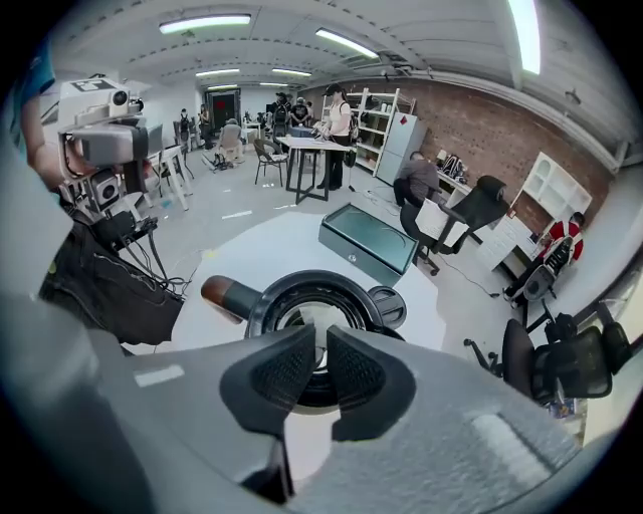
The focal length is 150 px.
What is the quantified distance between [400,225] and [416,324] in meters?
1.86

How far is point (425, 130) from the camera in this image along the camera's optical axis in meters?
2.13

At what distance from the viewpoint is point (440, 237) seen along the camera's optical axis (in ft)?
3.07

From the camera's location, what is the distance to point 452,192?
2.03 meters

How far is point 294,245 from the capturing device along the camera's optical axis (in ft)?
1.37

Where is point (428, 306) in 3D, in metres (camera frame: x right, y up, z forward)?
(0.292, -0.152, 0.348)

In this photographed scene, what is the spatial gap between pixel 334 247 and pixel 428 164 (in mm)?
2236

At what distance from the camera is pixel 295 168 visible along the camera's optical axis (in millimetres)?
2775

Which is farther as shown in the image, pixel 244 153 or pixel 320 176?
pixel 244 153

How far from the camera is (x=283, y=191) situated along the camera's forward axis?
216.7 cm

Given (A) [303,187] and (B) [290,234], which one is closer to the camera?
(B) [290,234]

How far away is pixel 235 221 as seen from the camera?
1.60 m

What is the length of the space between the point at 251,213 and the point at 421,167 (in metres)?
2.29

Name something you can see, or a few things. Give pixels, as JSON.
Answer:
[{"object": "cup", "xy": [264, 305]}, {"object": "brown handle", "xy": [226, 296]}]

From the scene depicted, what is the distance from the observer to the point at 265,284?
1.045 feet

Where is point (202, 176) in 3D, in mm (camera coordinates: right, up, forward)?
(-2411, 1526, 2464)

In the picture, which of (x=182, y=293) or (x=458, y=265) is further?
(x=458, y=265)

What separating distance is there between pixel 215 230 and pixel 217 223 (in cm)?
13.0
